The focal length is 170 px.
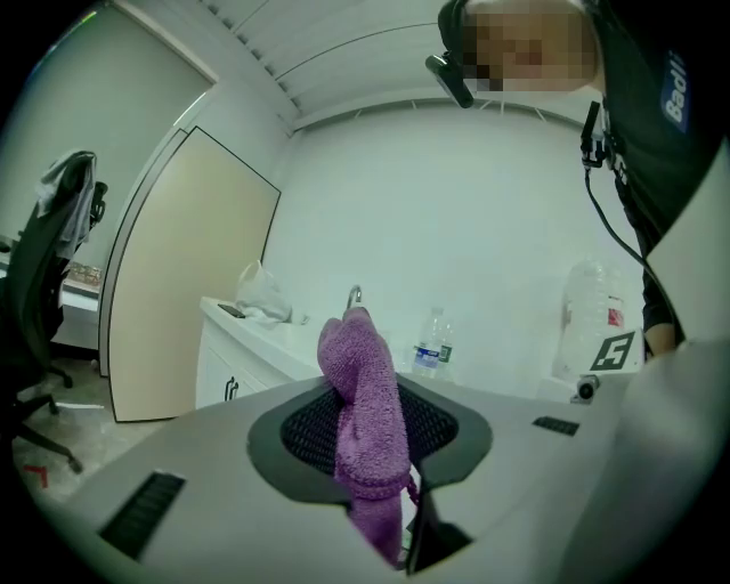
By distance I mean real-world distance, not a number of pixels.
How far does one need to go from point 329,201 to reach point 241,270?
2.724ft

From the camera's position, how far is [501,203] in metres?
0.672

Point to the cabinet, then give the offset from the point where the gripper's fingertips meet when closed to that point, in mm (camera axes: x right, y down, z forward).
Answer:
[242,367], offset (-412, 198, 354)

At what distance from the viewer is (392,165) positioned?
0.962 metres

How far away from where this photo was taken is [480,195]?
0.719m

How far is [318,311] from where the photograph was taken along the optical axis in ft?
3.176

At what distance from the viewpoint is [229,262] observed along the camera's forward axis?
40.55 inches

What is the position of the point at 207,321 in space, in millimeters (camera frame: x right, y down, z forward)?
(-722, 137, 612)

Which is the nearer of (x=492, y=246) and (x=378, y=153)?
(x=492, y=246)

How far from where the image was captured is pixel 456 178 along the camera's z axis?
0.783m

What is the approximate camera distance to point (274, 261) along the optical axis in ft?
4.012

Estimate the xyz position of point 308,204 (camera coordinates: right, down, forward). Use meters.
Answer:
(-0.440, -0.659, 1.196)

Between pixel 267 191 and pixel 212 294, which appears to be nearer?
pixel 212 294

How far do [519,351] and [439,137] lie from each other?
4.344 feet

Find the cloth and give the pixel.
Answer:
(367, 424)

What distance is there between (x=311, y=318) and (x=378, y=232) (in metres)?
0.619

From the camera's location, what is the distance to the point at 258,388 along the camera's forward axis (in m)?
0.423

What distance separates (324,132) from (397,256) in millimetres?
1677
